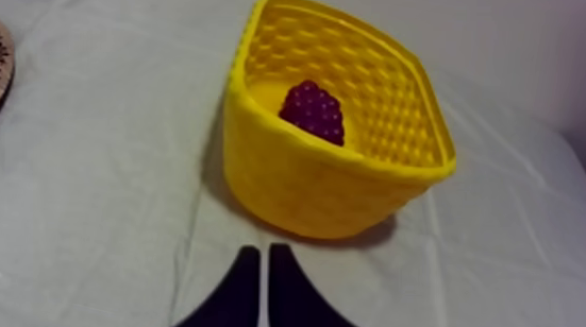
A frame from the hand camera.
[request] The yellow basket near (317,191) is how far from the spot at pixel (396,153)?
[reply] 4.9 inches
[request] Camera-to-spot at pixel (124,233) range?
[reply] Close to 10.5 inches.
[request] Could you estimate how far the yellow basket near (317,191) is from the camera?
[reply] 10.3 inches.
[request] Estimate the camera's range to the spot at pixel (258,18).
[reply] Approximately 12.5 inches.
[request] Estimate how far from the lens the spot at pixel (45,142) is.
[reply] The depth is 11.3 inches.
[request] Camera-to-spot at pixel (220,184) range?
[reply] Approximately 12.8 inches.
[request] Is the spot at pixel (124,162) farther from the camera than the spot at pixel (396,153), or is it the other way around?
[reply] The spot at pixel (396,153) is farther.
[request] The spot at pixel (138,188) — depth?
[reply] Its depth is about 11.6 inches.
